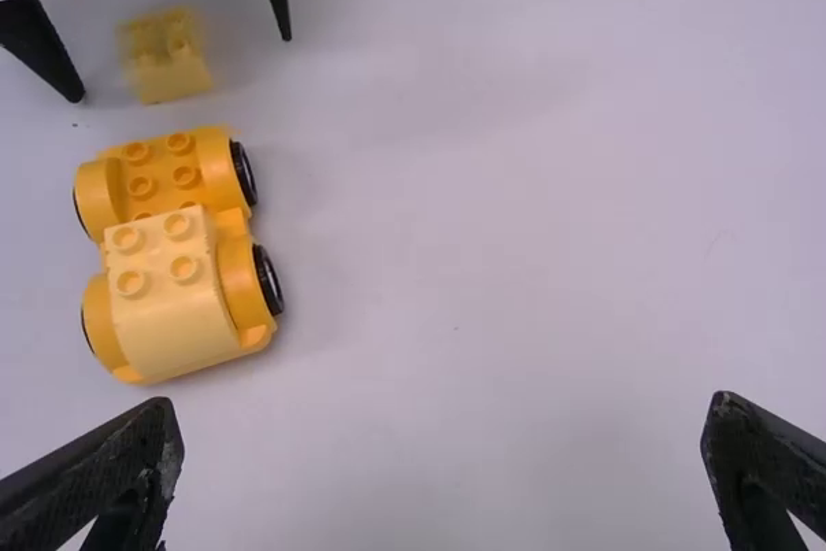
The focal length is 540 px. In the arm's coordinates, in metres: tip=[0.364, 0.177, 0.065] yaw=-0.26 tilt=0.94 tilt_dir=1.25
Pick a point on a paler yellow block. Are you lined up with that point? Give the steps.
Paler yellow block: pixel (162, 47)
Going straight down, the gripper lands at: (423, 465)
Offset right in the image ~ -0.117 m
Offset up in the image ~ 0.168 m
Image right, in the arm's axes = (cos(yaw), sin(yaw)) = (cos(-0.26), sin(-0.26)) = (0.966, -0.257)
Image up, in the arm's axes = (-sin(yaw), cos(yaw)) = (0.257, 0.966)
Move = offset right * image right + offset up * image up = -0.117 * (0.966, -0.257) + 0.168 * (0.257, 0.966) = (-0.070, 0.192) m
Target = tip + move = (0.364, 0.177) + (-0.070, 0.192) = (0.294, 0.369) m
Distance to move = sqrt((-0.070)**2 + 0.192**2) = 0.204 m
Lined up (within 0.02 m)? 0.204 >= 0.02, so no
